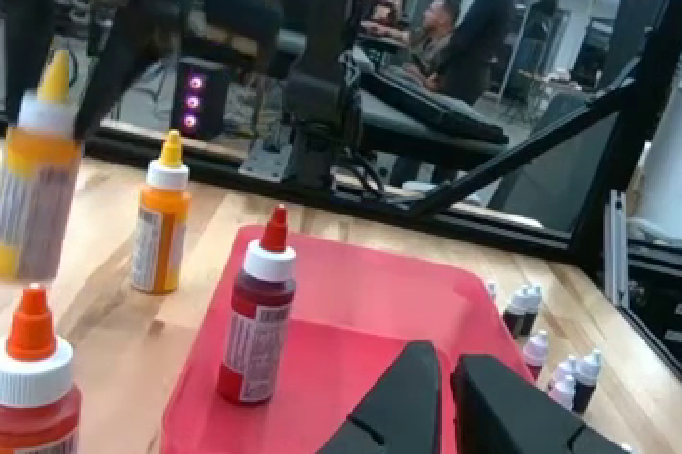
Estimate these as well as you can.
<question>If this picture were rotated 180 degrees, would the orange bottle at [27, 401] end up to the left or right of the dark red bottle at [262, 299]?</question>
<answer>Right.</answer>
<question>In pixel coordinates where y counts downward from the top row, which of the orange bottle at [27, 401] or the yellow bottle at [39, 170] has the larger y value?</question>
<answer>The orange bottle.</answer>
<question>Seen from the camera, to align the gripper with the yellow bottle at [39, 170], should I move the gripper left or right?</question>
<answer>Left.</answer>
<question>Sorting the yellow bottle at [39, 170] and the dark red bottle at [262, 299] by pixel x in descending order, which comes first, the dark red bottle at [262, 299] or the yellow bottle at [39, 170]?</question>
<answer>The dark red bottle.</answer>
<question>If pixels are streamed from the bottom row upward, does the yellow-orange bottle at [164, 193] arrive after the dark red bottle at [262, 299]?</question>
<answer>Yes.</answer>
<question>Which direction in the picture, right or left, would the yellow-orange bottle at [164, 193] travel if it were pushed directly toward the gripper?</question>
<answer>Right.</answer>
